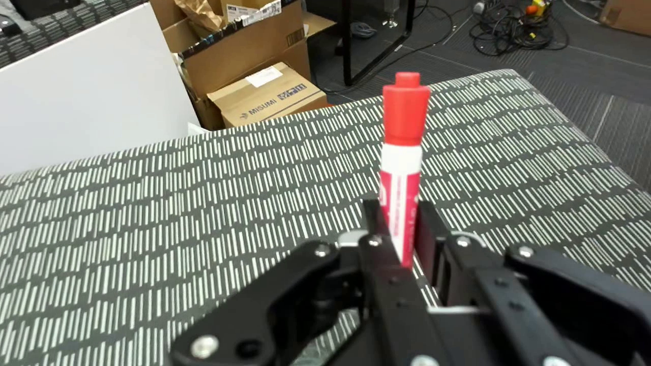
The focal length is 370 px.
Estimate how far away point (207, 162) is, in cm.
42.6
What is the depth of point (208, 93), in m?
1.136
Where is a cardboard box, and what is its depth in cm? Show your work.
Location: (274, 93)
Edge pixels: (215, 104), (310, 82)
Size in the image = sqrt((310 - 215)^2 + (104 - 82)^2) = 98 px
Actual size: about 29.1 cm
Depth = focal length * actual size / size in the image = 370 * 29.1 / 98 = 109.9 cm
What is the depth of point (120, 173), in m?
0.421
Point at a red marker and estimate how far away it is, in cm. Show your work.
Location: (405, 94)
Edge pixels: (380, 169), (420, 170)
Size in the image = sqrt((420 - 380)^2 + (170 - 169)^2) = 40 px
Actual size: about 1.7 cm
Depth = focal length * actual size / size in the image = 370 * 1.7 / 40 = 15.7 cm
